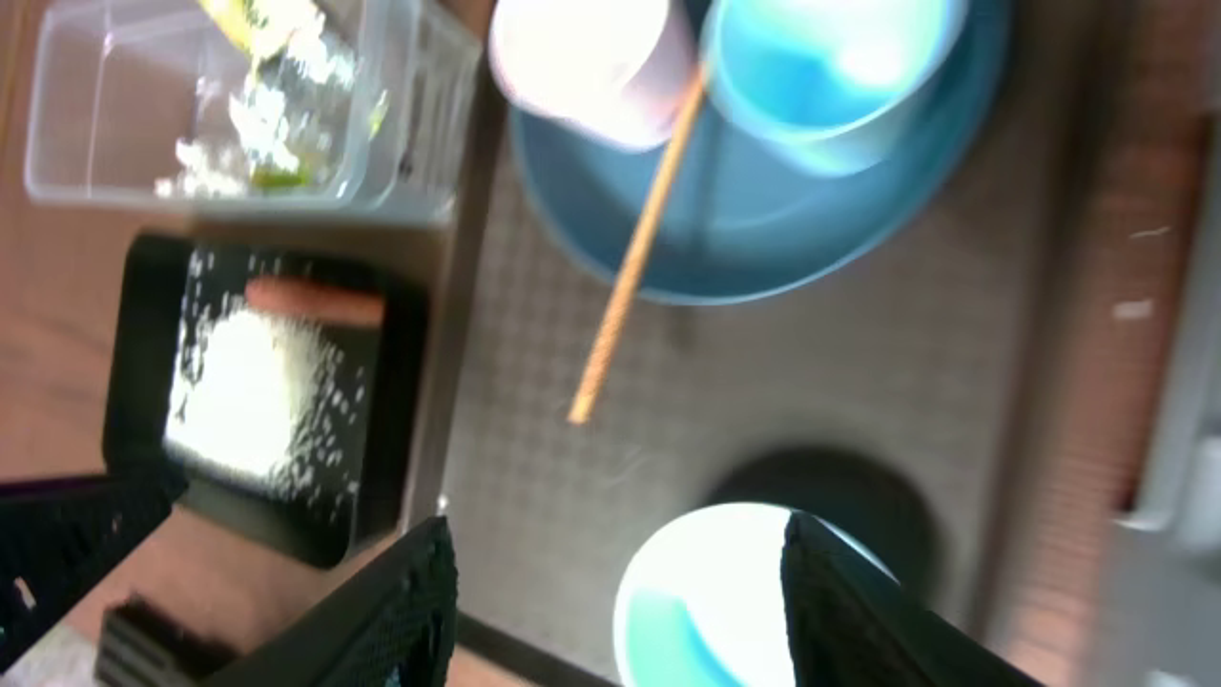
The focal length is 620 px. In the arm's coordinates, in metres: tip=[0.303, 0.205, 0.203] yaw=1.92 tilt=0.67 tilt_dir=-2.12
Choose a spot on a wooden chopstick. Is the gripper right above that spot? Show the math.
Wooden chopstick: at (672, 159)
Going straight down, the gripper lands at: (808, 451)
Error right in the image: about -0.050 m
Error up in the image: about 0.129 m
Image right, in the arm's axes = (cos(yaw), sin(yaw)) = (cos(1.92), sin(1.92)) = (-0.342, 0.940)
Image up, in the arm's axes = (-sin(yaw), cos(yaw)) = (-0.940, -0.342)
Move = error right * image right + error up * image up = -0.050 * (-0.342, 0.940) + 0.129 * (-0.940, -0.342) = (-0.104, -0.091) m
New position = tip + move = (0.303, 0.205) + (-0.104, -0.091) = (0.199, 0.114) m
Distance to move = sqrt((-0.104)^2 + (-0.091)^2) = 0.138 m
Lined up (within 0.02 m)? 0.138 >= 0.02, so no
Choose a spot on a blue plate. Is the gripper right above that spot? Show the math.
Blue plate: at (765, 228)
Going straight down, the gripper lands at: (808, 451)
Error right in the image: about -0.017 m
Error up in the image: about 0.103 m
Image right, in the arm's axes = (cos(yaw), sin(yaw)) = (cos(1.92), sin(1.92)) = (-0.342, 0.940)
Image up, in the arm's axes = (-sin(yaw), cos(yaw)) = (-0.940, -0.342)
Move = error right * image right + error up * image up = -0.017 * (-0.342, 0.940) + 0.103 * (-0.940, -0.342) = (-0.091, -0.051) m
New position = tip + move = (0.303, 0.205) + (-0.091, -0.051) = (0.212, 0.154) m
Distance to move = sqrt((-0.091)^2 + (-0.051)^2) = 0.104 m
Lined up (within 0.02 m)? 0.104 >= 0.02, so no
